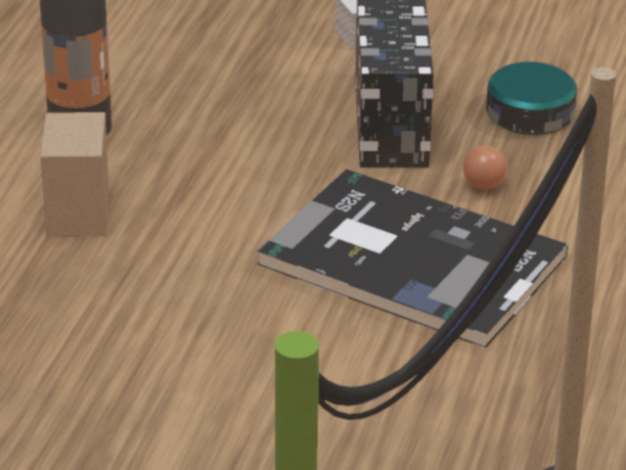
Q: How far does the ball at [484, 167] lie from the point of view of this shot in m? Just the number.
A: 2.01
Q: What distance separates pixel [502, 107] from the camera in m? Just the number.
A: 2.11
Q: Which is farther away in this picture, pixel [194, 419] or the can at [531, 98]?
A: can at [531, 98]
